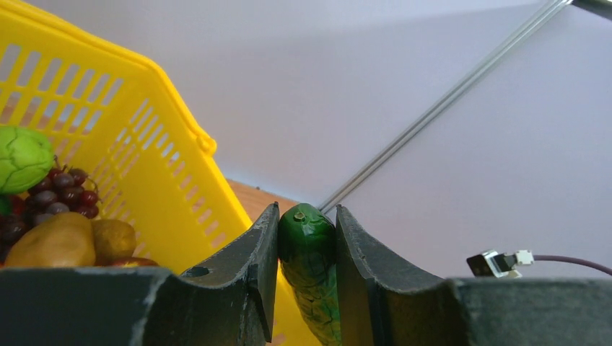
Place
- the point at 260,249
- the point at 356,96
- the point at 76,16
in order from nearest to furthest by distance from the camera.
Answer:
the point at 260,249 → the point at 76,16 → the point at 356,96

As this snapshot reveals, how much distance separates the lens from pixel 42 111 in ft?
1.113

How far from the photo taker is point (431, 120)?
97.9cm

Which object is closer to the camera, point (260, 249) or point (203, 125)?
point (260, 249)

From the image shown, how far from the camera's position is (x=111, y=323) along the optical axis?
0.101ft

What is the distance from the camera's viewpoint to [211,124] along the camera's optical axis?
69.6 centimetres

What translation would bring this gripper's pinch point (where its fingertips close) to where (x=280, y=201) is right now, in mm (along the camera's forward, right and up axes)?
(782, -92, -59)

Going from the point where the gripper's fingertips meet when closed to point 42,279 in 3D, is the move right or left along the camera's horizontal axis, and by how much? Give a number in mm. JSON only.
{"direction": "left", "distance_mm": 28}

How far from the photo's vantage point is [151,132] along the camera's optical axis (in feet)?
1.233

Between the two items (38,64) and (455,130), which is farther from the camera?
(455,130)

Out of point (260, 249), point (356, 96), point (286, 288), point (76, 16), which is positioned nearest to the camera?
point (260, 249)

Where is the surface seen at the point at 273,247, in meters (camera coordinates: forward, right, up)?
(0.111, -0.014, -0.026)

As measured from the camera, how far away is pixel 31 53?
29.5 cm

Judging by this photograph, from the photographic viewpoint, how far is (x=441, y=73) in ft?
2.882

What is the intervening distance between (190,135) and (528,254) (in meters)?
0.443

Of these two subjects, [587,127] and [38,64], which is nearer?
[38,64]

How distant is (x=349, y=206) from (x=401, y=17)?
0.607 m

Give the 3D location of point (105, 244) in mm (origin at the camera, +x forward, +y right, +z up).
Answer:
(327, -218, -72)

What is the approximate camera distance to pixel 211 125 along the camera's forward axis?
2.289 feet

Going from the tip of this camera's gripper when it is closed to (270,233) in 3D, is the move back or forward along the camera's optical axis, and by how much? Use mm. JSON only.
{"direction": "back", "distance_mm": 39}

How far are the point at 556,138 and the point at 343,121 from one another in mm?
533

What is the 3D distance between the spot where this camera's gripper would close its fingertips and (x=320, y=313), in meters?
0.046

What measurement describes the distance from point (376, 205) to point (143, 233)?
77.7cm

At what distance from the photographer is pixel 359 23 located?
66.6 centimetres

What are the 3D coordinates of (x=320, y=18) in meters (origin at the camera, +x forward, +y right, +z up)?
(0.624, 0.018, 0.317)

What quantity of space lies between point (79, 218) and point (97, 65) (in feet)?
0.551

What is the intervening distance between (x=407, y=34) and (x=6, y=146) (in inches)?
29.45
